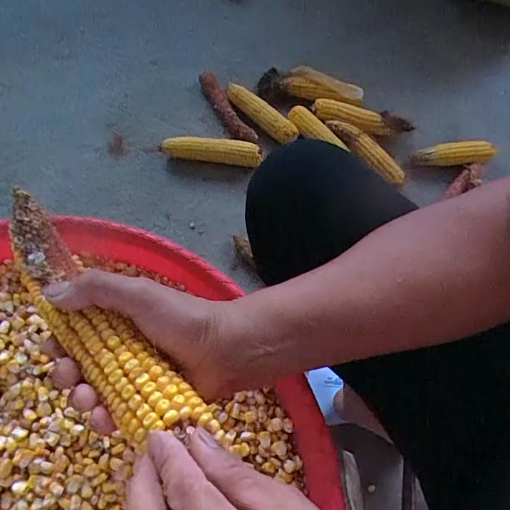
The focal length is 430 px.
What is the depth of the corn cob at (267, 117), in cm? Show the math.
Endpoints: (227, 85), (294, 140)
True span ≈ 18.3 cm
Span in the image = √((294 - 227)² + (140 - 85)²) = 87 px
Distance from the camera = focal length · true span / span in the image = 430 · 18.3 / 87 = 90.4 cm
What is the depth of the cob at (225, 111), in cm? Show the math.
Endpoints: (202, 71), (254, 143)
True span ≈ 19.1 cm
Span in the image = √((254 - 202)² + (143 - 71)²) = 89 px
Distance from the camera = focal length · true span / span in the image = 430 · 19.1 / 89 = 92.3 cm
